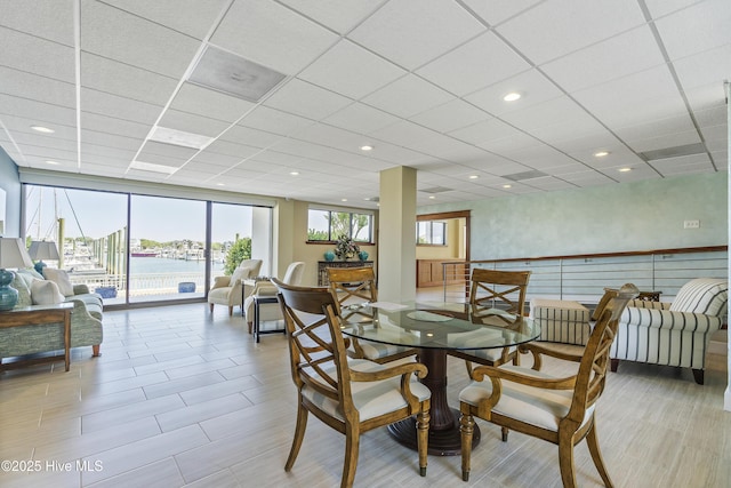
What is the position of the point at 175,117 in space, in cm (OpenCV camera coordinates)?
(-182, -122, 327)

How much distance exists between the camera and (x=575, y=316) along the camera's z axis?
432 cm

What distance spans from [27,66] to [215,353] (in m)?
2.94

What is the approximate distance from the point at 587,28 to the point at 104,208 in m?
7.71

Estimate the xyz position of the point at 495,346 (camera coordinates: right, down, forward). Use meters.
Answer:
(0.68, 0.54, 1.78)

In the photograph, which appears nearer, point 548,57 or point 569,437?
point 569,437

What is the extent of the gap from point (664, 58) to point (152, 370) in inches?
189

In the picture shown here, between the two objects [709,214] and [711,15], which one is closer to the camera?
[711,15]

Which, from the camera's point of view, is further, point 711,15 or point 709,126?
point 709,126

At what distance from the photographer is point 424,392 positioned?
1.80 meters

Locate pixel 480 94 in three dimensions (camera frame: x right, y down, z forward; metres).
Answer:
(0.92, -1.21, 2.75)

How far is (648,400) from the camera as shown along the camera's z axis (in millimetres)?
2748

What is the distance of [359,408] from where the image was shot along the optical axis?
5.19 ft

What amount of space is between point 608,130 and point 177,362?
16.7 feet

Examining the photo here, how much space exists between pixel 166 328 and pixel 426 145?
4.49m

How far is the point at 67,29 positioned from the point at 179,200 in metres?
5.71

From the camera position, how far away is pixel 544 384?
1520 mm

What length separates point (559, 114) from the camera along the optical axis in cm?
314

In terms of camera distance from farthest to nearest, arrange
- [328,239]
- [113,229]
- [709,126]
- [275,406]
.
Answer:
[328,239]
[113,229]
[709,126]
[275,406]

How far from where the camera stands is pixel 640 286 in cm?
619

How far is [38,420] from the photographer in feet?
7.68

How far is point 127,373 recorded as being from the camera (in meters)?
3.23

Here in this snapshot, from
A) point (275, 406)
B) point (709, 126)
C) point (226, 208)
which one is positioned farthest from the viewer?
point (226, 208)
